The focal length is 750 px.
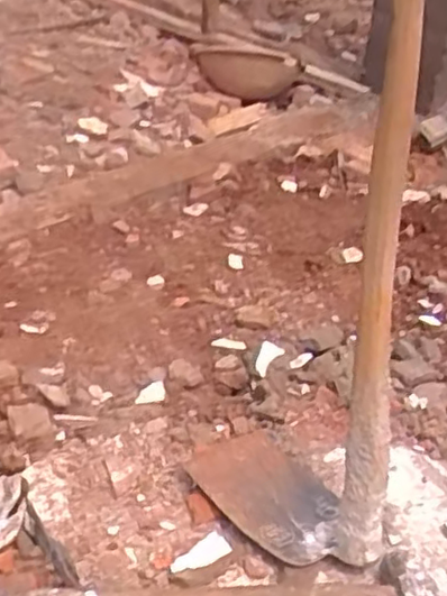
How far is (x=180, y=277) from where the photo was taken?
1.609 metres

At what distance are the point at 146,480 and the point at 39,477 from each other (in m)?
0.143

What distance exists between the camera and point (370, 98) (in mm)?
2685

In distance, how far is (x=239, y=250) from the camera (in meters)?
1.731

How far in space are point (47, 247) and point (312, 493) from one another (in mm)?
940

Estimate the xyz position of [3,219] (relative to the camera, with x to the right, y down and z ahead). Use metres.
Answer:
(-0.489, -0.169, 1.761)

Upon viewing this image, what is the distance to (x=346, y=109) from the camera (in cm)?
264.8

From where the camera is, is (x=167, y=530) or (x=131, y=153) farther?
(x=131, y=153)

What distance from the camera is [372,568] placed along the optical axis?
877 millimetres

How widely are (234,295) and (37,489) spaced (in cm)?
68.6

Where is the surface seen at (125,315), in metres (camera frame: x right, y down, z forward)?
(-0.184, 0.037, 1.440)

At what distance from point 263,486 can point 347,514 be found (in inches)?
6.04

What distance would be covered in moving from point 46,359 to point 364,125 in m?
1.551

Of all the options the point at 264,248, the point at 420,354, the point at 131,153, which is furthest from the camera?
the point at 131,153

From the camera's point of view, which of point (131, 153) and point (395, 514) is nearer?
point (395, 514)

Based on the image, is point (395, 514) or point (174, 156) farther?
point (174, 156)

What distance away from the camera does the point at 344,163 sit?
2.321m

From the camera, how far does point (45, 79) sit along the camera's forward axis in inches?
97.31

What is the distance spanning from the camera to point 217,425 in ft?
3.774

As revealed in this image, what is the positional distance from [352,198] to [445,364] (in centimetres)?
87.2

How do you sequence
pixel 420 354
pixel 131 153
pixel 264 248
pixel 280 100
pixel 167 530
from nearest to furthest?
pixel 167 530
pixel 420 354
pixel 264 248
pixel 131 153
pixel 280 100

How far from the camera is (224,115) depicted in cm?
257.5

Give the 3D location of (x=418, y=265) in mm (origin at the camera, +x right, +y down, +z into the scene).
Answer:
(440, -72, 1690)
